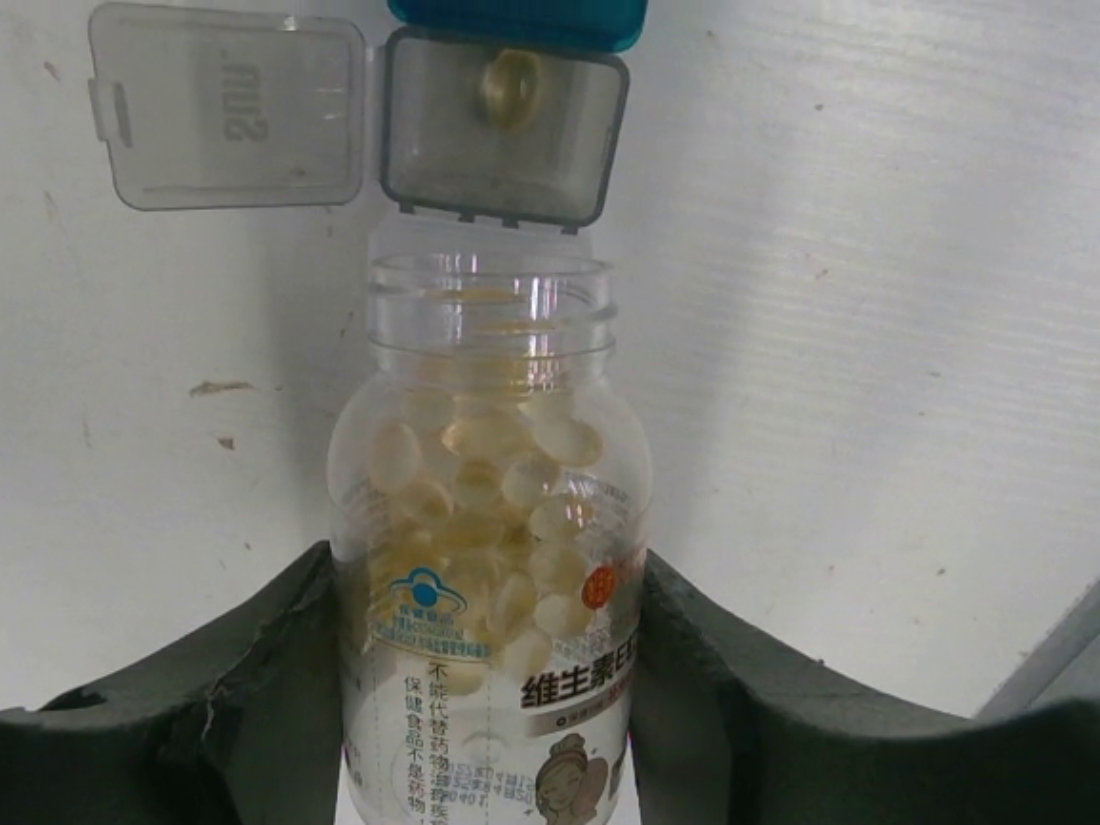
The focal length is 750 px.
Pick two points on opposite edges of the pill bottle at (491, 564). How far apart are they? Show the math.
Real size ≈ 4.6 cm
Opposite edges: (336, 564), (641, 564)
Size in the image = 641 − 336 = 305 px
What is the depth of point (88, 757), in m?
0.05
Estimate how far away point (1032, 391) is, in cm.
16.6
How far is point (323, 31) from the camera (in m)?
0.11
